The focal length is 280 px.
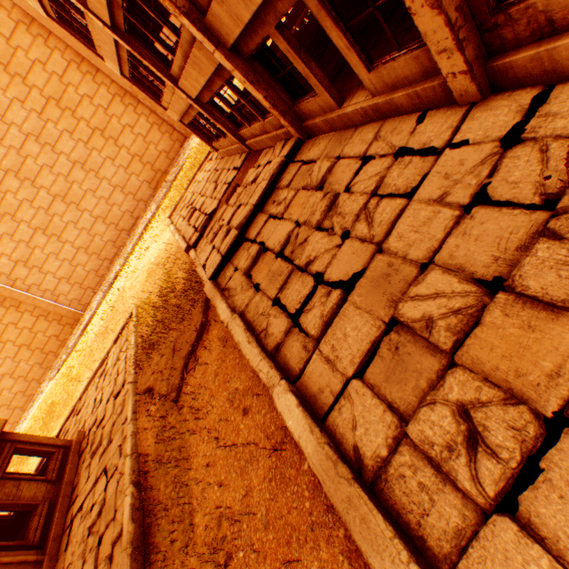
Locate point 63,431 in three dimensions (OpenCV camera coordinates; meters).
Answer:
(-13.88, 9.24, 17.88)

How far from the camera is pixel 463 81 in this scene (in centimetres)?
383

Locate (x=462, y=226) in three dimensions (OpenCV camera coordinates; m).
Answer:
(2.09, -0.68, 3.34)

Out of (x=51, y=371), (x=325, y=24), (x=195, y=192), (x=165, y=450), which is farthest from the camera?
(x=51, y=371)

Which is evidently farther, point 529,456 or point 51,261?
point 51,261

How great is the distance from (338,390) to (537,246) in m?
2.55

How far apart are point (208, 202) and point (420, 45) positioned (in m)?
11.2

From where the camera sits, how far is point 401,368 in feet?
10.3

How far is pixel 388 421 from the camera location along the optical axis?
2939 millimetres

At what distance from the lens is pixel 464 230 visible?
329 centimetres

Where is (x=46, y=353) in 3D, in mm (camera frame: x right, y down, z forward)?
(-28161, 8159, 33688)

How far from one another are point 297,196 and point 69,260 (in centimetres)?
3474

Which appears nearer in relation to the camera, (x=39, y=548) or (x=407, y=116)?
(x=407, y=116)

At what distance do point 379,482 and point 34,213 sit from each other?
3859cm

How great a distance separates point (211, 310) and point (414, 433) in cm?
693

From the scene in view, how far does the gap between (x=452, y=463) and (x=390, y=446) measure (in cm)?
60

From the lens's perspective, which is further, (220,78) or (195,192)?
(195,192)

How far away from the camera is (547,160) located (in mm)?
2934

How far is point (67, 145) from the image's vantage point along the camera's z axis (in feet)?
93.8

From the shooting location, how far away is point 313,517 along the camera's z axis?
11.1ft

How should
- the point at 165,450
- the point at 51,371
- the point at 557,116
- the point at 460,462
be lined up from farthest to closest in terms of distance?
the point at 51,371 > the point at 165,450 > the point at 557,116 > the point at 460,462

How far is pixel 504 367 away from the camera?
2.43 metres

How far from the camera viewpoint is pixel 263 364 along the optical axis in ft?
15.4
